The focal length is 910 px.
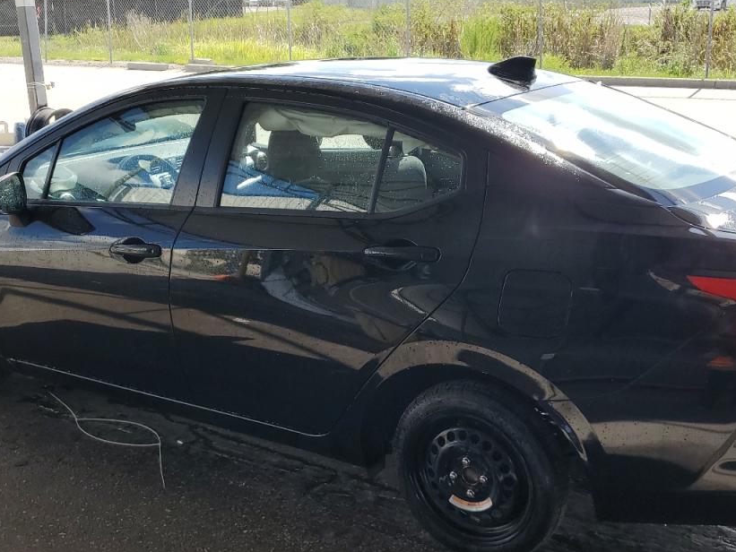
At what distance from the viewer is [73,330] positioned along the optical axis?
405 centimetres

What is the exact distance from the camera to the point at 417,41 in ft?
73.6

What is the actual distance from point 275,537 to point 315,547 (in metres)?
0.17

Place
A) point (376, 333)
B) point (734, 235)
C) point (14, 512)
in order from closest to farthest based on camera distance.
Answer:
point (734, 235), point (376, 333), point (14, 512)

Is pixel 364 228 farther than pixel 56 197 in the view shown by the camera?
No

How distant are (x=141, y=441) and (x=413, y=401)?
167cm

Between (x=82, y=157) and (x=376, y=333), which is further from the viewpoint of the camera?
(x=82, y=157)

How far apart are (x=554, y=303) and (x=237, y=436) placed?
78.8 inches

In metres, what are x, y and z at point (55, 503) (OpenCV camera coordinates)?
(-1.28, 0.93, 3.76)

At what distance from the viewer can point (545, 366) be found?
9.23ft

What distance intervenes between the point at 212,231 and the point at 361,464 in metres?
1.06

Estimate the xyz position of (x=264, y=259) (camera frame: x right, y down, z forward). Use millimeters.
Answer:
(-381, -61, 3368)

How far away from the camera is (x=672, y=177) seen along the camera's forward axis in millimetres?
3109

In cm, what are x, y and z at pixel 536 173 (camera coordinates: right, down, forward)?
(54, -33, 292)

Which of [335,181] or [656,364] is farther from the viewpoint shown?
[335,181]

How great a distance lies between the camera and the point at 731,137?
154 inches

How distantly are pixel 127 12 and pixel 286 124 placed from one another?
27.9m

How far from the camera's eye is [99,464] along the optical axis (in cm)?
407

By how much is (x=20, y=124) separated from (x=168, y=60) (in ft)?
66.4

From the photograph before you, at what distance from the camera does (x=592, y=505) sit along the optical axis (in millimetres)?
3611

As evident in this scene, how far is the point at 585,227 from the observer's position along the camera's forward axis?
9.15ft

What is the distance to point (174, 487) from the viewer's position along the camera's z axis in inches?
151

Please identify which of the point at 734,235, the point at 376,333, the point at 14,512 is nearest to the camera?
the point at 734,235
